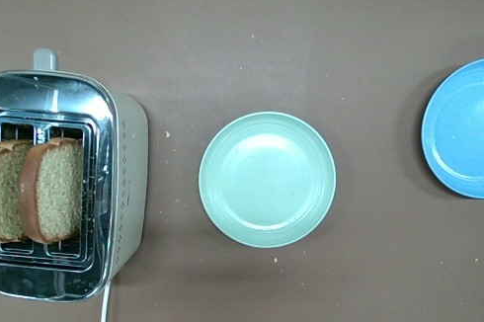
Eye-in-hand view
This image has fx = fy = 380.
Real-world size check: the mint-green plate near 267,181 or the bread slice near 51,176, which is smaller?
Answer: the bread slice
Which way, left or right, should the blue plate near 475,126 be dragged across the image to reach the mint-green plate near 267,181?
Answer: left
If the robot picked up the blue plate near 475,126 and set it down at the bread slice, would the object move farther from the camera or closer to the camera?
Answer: closer
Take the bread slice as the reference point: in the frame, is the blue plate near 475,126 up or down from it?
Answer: up
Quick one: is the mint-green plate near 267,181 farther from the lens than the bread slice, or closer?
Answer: farther
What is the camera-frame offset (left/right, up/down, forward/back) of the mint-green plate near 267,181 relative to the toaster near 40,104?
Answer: right: 25.4 cm, down: 7.0 cm, forward: 18.4 cm
